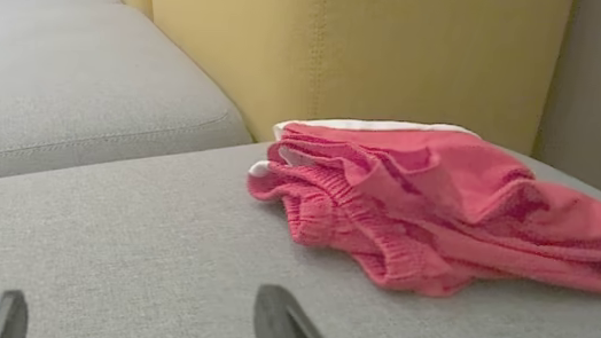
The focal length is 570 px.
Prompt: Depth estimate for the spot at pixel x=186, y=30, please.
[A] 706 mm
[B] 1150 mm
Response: B

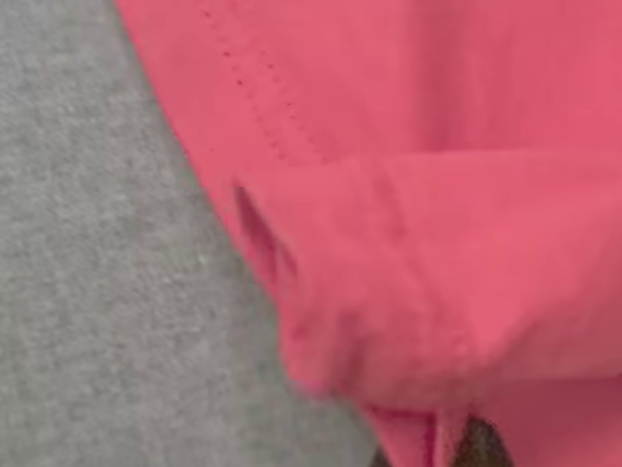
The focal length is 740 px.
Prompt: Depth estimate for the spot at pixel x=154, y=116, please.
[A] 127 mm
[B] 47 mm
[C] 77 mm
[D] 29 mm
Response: A

